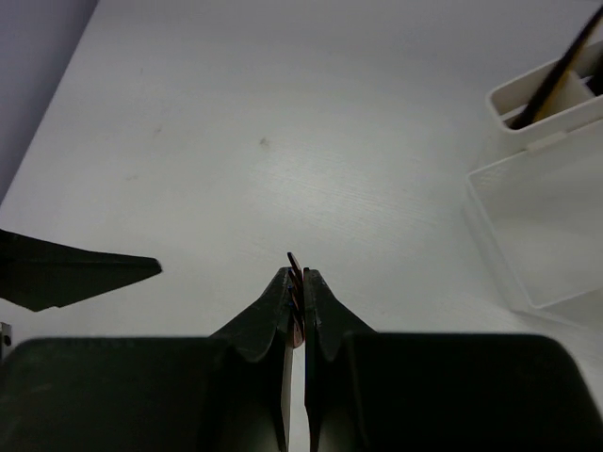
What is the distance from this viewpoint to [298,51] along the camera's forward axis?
20.69 inches

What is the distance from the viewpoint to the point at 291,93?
513mm

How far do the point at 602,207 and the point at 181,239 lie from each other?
48.9 cm

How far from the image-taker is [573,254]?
1.162 ft

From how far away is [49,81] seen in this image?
721 mm

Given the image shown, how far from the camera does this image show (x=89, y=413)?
3.0 centimetres

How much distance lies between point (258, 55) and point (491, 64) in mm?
315

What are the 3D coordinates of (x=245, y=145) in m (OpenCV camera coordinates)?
(-0.074, -0.110, 0.519)

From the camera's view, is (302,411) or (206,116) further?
(206,116)

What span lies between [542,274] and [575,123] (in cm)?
15.1

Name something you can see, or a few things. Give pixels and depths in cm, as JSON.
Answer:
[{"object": "small square cup", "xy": [523, 113], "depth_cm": 31.6}]

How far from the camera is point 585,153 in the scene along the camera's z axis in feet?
1.149

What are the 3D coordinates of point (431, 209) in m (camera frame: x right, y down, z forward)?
(0.148, -0.017, 0.414)

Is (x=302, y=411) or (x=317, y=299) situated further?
(x=302, y=411)

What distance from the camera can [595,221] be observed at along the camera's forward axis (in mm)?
354

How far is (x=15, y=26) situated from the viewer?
649mm

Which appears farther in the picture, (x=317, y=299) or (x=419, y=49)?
(x=419, y=49)

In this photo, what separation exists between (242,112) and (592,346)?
19.12 inches
